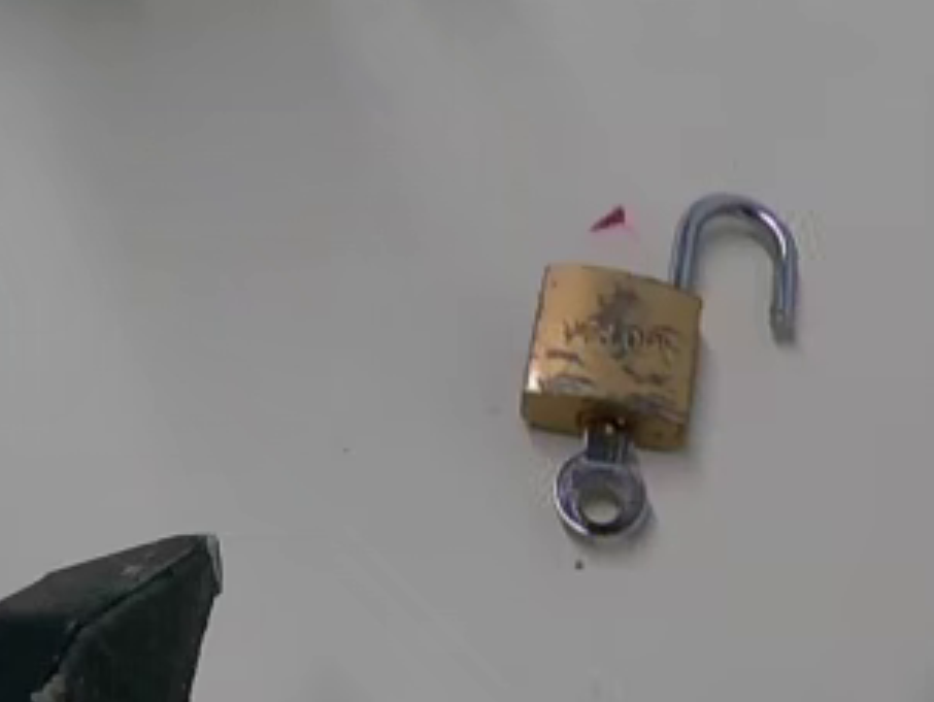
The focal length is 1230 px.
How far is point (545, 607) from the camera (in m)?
0.161
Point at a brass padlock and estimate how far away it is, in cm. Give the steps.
Position in the image: (613, 347)
Edges: (546, 269), (695, 390)
Span in the image = sqrt((695 - 546)^2 + (390 - 269)^2) = 192 px
Physical span: about 2.8 cm
Depth = focal length * physical span / span in the image = 1230 * 2.8 / 192 = 17.9 cm
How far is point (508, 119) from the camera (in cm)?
20.5
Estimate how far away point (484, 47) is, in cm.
21.3
